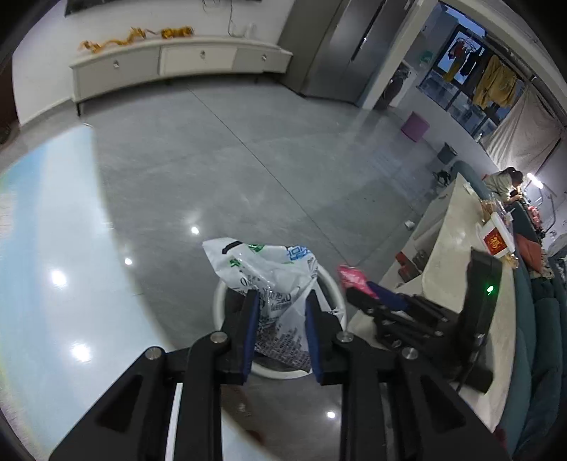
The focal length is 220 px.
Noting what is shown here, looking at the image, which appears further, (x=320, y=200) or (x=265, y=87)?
(x=265, y=87)

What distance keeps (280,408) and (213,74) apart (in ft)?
7.518

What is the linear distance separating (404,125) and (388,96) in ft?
1.806

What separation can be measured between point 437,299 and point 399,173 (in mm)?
1529

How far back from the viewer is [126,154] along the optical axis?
2.507ft

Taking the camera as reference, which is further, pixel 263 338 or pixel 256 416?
pixel 256 416

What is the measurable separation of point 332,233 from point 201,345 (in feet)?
2.833

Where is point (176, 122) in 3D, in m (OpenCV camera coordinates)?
(-0.575, -0.641, 0.979)

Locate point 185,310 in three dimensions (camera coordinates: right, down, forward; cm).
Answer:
(-26.8, 20.1, 55.1)

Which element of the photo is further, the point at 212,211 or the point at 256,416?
the point at 212,211

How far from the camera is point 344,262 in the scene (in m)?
0.835

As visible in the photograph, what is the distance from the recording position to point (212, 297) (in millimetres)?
600

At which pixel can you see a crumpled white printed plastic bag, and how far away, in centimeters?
(273,279), 13.2 centimeters

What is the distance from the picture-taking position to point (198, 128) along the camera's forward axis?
3.291 feet

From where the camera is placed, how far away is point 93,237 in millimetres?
142

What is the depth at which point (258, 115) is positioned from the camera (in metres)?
1.265

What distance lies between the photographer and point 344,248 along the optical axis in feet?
2.872

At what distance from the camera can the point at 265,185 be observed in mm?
915
